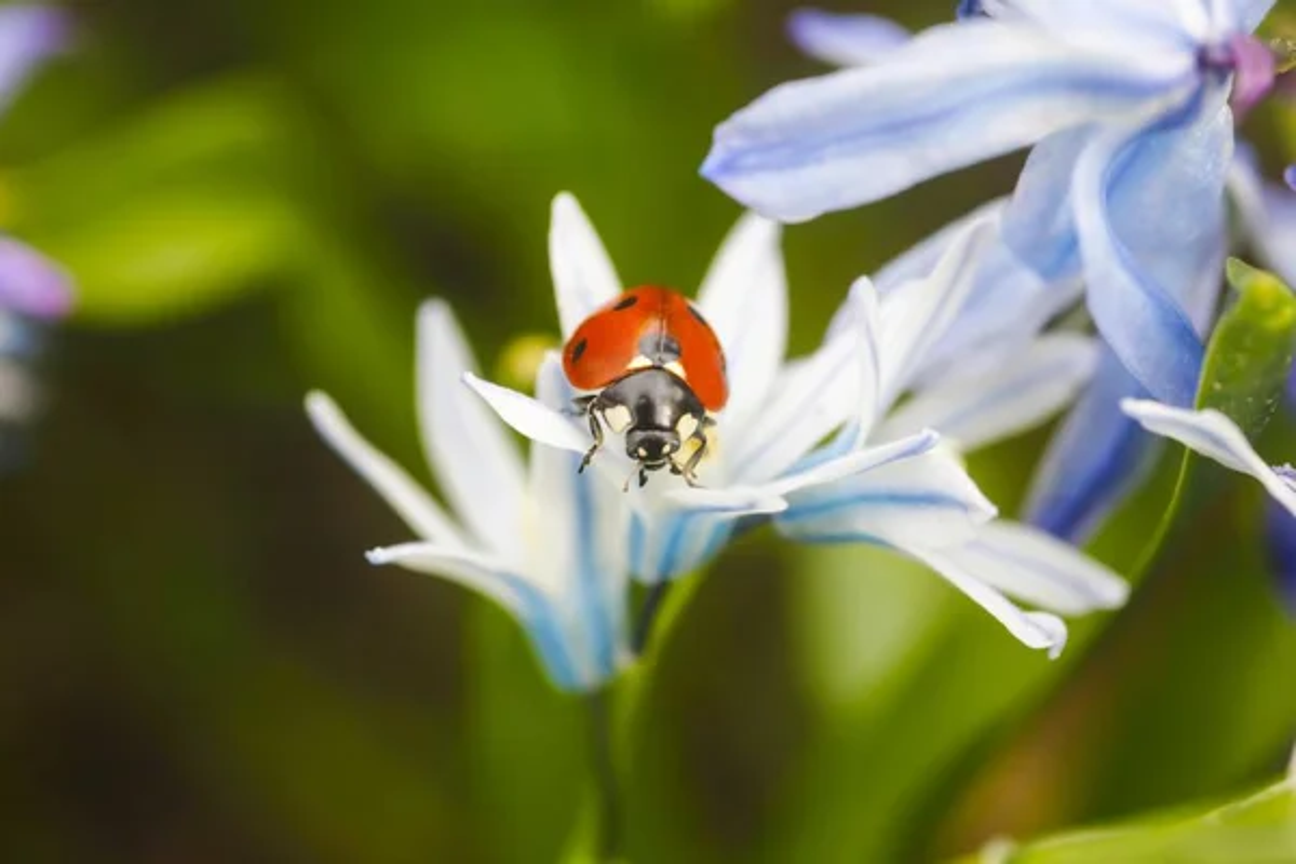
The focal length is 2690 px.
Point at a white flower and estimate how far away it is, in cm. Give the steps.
Pixel: (746, 420)
Opposite edges: (551, 260), (979, 515)
Size in the image = sqrt((979 - 551)^2 + (515 - 260)^2) = 498 px
True size: about 1.7 cm
Depth = focal length * true size / size in the image = 2690 * 1.7 / 498 = 9.2 cm
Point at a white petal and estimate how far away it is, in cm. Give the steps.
Pixel: (577, 545)
Opposite edges: (543, 368), (605, 677)
Size in the image = sqrt((605 - 543)^2 + (677 - 368)^2) = 315 px
True size: about 1.1 cm
Depth = focal length * true size / size in the image = 2690 * 1.1 / 315 = 9.4 cm
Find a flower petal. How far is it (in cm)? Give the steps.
Pixel: (923, 115)
Opposite edges: (703, 171), (1191, 59)
Size in the image = sqrt((1191 - 703)^2 + (171 - 59)^2) = 501 px
True size: about 1.6 cm
Depth = focal length * true size / size in the image = 2690 * 1.6 / 501 = 8.6 cm
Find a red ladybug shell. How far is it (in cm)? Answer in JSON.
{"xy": [646, 342], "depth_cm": 8.8}
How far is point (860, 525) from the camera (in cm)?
8.9
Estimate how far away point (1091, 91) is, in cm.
8.4
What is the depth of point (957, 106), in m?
0.084
